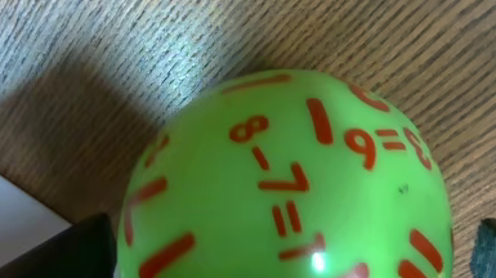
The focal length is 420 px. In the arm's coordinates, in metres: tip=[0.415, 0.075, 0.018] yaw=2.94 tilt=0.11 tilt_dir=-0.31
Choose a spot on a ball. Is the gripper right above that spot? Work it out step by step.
Ball: at (286, 219)
Spot straight below the gripper: (312, 162)
Error right in the image ≈ 0.000 m
Error up in the image ≈ 0.028 m (as if seen from straight overhead; perspective puts the point's pixel below the landing spot)
Image right, in the arm's axes = (cos(yaw), sin(yaw)) = (cos(2.94), sin(2.94)) = (-0.980, 0.200)
Image up, in the arm's axes = (-sin(yaw), cos(yaw)) = (-0.200, -0.980)
Move = error right × image right + error up × image up = 0.000 × (-0.980, 0.200) + 0.028 × (-0.200, -0.980) = (-0.006, -0.027) m
Target = tip + move = (0.415, 0.075) + (-0.006, -0.027) = (0.409, 0.048) m
Distance to move = √((-0.006)² + (-0.027)²) = 0.028 m
Lined up (within 0.02 m)? 0.028 ≥ 0.02, so no
